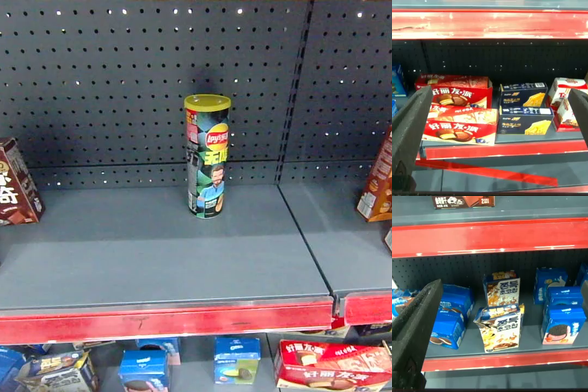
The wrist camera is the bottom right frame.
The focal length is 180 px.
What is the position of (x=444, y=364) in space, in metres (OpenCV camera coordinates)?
(-0.137, 0.209, 0.536)

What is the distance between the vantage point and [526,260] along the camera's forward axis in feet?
2.028

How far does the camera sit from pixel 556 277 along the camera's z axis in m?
0.567

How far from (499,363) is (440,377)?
444 mm

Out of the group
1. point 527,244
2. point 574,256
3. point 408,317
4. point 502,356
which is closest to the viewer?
point 408,317

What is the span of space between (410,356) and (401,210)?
0.249 metres

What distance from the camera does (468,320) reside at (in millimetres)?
617

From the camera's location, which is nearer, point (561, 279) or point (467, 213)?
point (467, 213)

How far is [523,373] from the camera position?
32.71 inches

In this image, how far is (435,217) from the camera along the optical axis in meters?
0.239

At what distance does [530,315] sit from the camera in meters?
0.612

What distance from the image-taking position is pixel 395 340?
8.5 cm

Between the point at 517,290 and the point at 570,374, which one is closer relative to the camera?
the point at 517,290

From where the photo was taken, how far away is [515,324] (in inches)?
18.09

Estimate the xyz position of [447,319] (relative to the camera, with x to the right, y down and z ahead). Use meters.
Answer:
(-0.121, 0.072, 0.513)

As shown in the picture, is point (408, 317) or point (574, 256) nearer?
point (408, 317)

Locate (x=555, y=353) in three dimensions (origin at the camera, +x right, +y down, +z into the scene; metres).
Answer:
(0.192, 0.180, 0.525)

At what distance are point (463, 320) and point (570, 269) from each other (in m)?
0.421

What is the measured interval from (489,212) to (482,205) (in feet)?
0.074

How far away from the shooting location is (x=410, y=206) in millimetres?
270

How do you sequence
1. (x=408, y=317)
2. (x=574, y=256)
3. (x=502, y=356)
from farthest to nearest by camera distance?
(x=574, y=256)
(x=502, y=356)
(x=408, y=317)

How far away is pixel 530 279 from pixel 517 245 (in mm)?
450

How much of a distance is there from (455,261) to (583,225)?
46.2 centimetres
